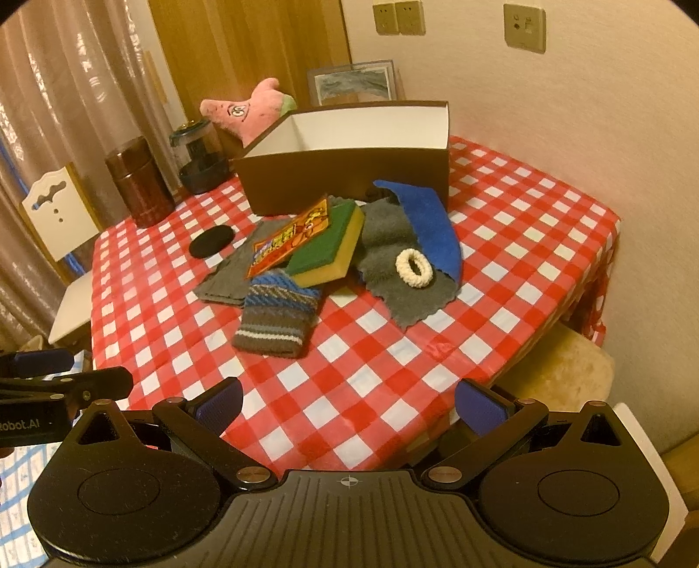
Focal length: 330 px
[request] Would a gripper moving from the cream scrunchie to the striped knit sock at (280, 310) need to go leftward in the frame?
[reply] yes
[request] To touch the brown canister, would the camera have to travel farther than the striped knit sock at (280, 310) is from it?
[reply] yes
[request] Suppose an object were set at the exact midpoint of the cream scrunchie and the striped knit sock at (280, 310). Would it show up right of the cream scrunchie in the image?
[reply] no
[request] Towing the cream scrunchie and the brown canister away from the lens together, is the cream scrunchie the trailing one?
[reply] yes
